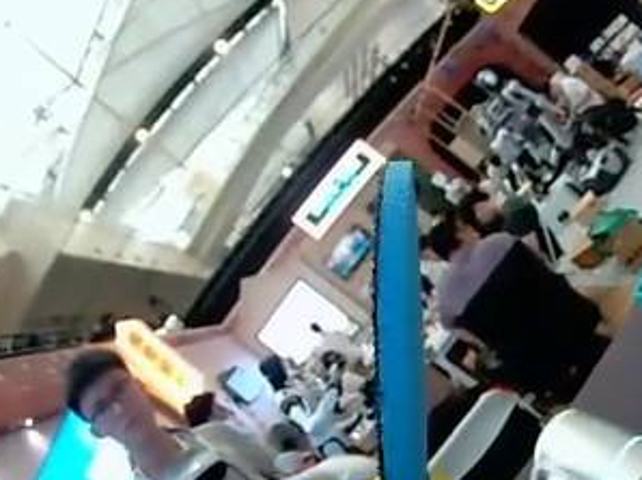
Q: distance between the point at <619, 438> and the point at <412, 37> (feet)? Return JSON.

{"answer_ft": 24.9}

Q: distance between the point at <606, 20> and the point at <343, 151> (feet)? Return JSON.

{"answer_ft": 15.0}

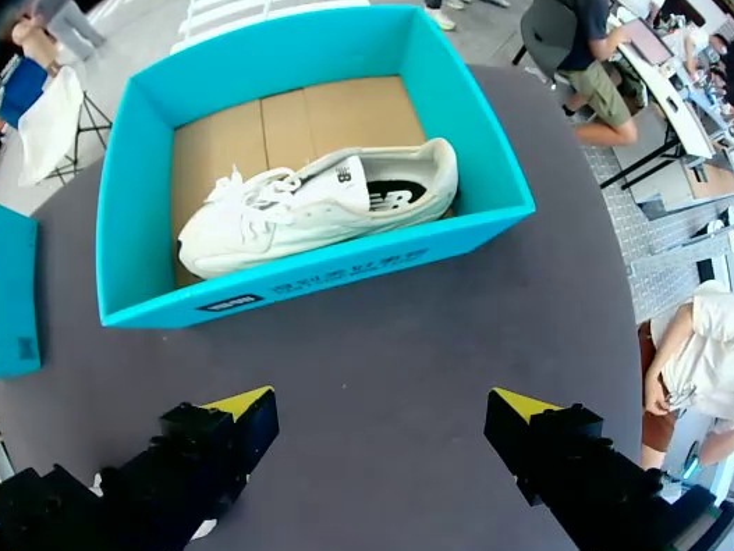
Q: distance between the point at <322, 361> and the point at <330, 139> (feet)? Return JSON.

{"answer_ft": 0.9}

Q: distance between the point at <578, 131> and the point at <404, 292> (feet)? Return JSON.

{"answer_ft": 4.8}

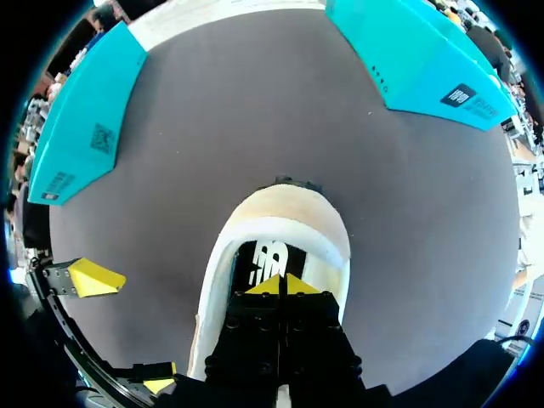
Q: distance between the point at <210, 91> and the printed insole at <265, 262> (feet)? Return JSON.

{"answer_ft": 0.7}

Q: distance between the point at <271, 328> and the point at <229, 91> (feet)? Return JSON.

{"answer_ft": 0.8}

